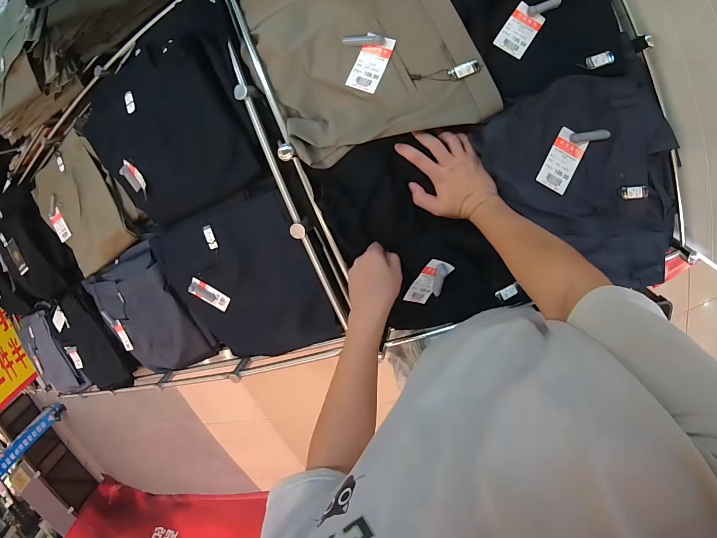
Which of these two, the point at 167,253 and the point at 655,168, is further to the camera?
the point at 167,253

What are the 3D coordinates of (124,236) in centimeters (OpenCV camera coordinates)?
(-51.6, -7.2, 66.9)

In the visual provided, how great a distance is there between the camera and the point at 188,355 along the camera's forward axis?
0.813 m

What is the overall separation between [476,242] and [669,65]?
43.6 cm

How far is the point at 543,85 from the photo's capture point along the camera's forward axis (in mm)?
408

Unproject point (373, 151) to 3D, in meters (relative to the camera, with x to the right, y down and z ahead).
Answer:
(0.021, -0.171, 0.504)

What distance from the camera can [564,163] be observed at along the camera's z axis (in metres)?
0.432

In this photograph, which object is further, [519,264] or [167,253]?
[167,253]

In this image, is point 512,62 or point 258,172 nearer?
point 512,62

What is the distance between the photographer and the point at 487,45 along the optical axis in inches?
16.23

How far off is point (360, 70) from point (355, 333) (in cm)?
37.2

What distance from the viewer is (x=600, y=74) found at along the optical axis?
377 mm

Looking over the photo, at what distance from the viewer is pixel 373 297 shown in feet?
1.549

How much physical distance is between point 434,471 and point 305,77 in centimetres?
52.1

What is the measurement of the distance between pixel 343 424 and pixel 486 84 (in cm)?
48.6

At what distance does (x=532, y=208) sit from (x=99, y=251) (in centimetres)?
89.5

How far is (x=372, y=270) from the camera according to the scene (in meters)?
0.499

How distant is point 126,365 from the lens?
87.6 cm

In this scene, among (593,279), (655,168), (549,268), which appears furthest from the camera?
(655,168)

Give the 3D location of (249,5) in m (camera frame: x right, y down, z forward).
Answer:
(-0.178, -0.408, 0.430)

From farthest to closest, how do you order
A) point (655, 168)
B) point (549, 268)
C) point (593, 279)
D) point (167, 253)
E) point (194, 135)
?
point (167, 253) > point (194, 135) > point (655, 168) > point (549, 268) > point (593, 279)

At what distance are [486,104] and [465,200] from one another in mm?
145

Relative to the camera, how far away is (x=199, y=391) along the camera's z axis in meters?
1.952
